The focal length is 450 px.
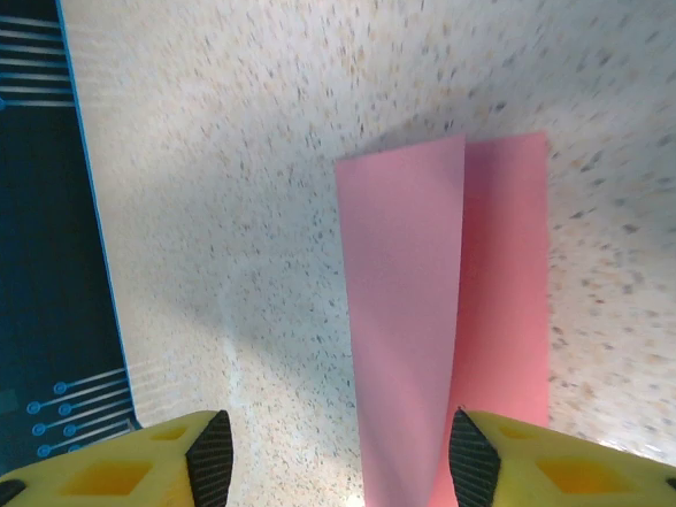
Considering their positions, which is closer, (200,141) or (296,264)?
(296,264)

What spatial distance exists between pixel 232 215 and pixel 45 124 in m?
0.538

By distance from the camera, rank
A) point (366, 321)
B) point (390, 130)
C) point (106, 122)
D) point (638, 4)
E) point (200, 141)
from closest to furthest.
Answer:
point (638, 4)
point (390, 130)
point (366, 321)
point (200, 141)
point (106, 122)

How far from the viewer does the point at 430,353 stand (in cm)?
18.0

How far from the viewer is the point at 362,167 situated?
0.196m

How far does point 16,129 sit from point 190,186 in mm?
468

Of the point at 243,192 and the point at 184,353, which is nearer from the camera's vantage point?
the point at 243,192

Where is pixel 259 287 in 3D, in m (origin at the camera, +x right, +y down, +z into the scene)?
(-0.051, 0.022, 0.290)

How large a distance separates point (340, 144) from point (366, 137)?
1.7 centimetres

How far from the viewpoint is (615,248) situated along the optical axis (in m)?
0.123

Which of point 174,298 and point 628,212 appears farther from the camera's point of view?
point 174,298

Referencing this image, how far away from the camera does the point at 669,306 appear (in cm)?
11.5

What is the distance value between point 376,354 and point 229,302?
0.159 m

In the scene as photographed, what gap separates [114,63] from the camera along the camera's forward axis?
459 millimetres

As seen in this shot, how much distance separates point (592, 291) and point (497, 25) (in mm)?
85

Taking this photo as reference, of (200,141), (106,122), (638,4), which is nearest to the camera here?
(638,4)

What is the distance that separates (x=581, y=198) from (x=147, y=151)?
0.393m

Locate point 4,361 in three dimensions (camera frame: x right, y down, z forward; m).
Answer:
(-0.492, 0.159, 0.647)

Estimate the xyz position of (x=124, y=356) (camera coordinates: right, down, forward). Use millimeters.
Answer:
(-332, 161, 690)

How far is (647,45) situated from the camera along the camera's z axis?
0.361 feet

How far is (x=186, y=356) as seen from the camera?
0.437 meters

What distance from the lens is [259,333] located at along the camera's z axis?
302 millimetres

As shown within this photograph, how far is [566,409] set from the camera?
14.1cm
